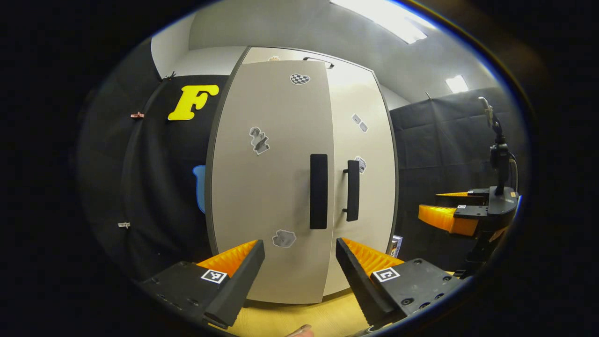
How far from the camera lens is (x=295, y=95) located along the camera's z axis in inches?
10.68

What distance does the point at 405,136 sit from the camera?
102.6 cm

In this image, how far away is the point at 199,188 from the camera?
0.707 meters

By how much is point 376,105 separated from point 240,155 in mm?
477

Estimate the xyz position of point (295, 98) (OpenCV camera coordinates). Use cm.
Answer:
(-0.7, -16.7, 27.0)

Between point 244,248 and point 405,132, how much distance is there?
1418mm

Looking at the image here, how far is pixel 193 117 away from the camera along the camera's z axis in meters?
0.714

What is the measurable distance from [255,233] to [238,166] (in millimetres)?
140

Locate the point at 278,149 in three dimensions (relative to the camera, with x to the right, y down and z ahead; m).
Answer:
(-0.036, -0.045, 0.259)

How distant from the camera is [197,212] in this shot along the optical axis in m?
0.687

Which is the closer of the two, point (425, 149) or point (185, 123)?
point (185, 123)

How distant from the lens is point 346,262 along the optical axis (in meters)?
0.105

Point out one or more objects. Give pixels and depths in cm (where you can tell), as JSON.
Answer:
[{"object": "small box", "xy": [395, 245], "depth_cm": 51.3}, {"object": "wooden tabletop", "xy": [290, 320]}]

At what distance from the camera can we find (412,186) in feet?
3.083

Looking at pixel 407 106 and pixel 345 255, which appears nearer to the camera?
pixel 345 255

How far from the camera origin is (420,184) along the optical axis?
87.6cm

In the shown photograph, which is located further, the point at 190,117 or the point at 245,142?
the point at 190,117

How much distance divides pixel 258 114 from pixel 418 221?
1284mm
